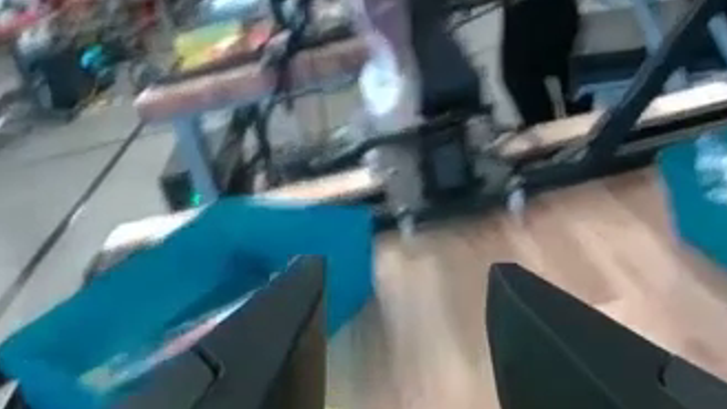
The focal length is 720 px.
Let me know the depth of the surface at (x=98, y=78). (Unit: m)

5.262 m or so.

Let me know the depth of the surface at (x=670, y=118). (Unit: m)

0.747 m or so.

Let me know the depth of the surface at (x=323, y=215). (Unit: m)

0.605 m or so.

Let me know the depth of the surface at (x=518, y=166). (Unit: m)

0.714 m or so.

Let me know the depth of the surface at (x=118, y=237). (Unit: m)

0.823 m or so.

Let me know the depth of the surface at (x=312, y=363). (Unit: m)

0.092 m or so.

